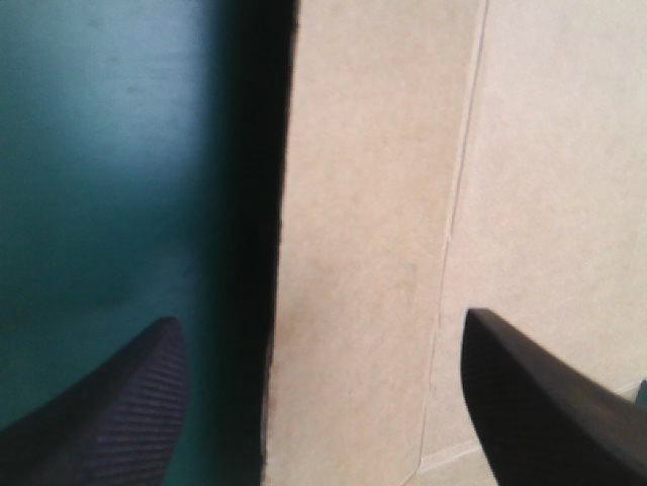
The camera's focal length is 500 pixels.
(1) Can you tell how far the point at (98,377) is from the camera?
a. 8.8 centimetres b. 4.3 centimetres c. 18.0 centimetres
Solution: a
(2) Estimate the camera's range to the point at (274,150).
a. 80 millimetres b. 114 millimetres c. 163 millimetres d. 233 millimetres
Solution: c
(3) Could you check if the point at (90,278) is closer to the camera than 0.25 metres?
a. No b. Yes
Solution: b
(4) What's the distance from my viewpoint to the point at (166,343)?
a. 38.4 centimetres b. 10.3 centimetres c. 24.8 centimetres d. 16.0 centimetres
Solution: b
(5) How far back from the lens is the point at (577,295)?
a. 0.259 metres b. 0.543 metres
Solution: a
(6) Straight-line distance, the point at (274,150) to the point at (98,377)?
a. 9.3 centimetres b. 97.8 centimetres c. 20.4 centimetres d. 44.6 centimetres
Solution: a
